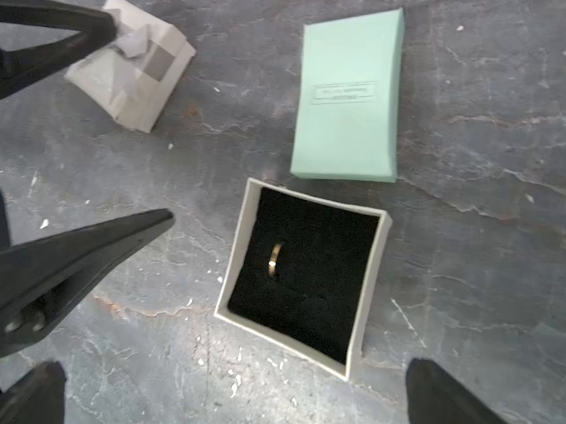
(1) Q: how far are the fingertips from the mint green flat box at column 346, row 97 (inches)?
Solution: About 5.3 inches.
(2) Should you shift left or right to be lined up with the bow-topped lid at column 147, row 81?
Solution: Left.
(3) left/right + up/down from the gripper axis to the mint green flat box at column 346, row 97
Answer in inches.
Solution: Right by 2.1 inches / up by 1.6 inches.
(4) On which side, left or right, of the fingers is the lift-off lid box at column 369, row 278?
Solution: Right.
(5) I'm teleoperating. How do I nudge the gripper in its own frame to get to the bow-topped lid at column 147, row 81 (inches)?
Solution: Left by 2.6 inches / up by 1.3 inches / forward by 7.4 inches.
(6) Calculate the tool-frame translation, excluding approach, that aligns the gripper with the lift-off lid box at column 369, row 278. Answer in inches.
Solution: Right by 2.4 inches / down by 1.1 inches.
